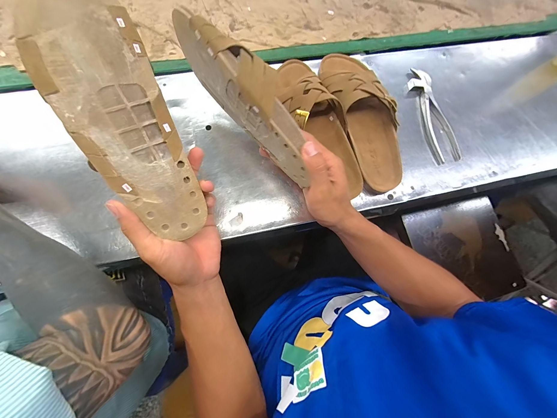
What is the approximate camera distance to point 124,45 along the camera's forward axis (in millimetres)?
235

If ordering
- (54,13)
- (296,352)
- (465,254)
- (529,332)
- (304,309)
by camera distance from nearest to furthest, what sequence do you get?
(54,13)
(529,332)
(296,352)
(304,309)
(465,254)

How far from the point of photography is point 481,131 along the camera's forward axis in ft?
1.470

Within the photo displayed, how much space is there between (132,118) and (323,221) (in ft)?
0.808

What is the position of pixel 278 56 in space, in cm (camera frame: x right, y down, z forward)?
(-0.1, -28.7, 44.0)

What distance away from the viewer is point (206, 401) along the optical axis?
0.961 ft

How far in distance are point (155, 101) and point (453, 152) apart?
49.3 centimetres

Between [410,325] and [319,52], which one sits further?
[319,52]

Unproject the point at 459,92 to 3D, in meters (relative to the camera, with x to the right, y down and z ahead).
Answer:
(0.359, -0.232, 0.465)

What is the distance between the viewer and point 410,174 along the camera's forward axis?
1.365 ft

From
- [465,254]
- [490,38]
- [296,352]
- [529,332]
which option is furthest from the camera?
[465,254]

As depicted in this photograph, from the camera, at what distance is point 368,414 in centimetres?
20.2

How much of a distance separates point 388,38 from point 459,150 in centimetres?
26.7

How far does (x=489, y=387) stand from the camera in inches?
7.27

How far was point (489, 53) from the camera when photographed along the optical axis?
1.649ft

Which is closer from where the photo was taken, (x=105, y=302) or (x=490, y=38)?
(x=105, y=302)

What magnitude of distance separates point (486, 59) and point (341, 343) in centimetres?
63.4

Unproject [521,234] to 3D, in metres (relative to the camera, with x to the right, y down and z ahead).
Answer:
(1.287, 0.137, 1.243)

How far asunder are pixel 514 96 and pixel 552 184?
1.394 feet

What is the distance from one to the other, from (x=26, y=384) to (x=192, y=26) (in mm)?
360

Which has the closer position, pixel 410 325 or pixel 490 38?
pixel 410 325

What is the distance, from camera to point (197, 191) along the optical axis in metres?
0.274

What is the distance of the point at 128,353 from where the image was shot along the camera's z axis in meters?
0.251
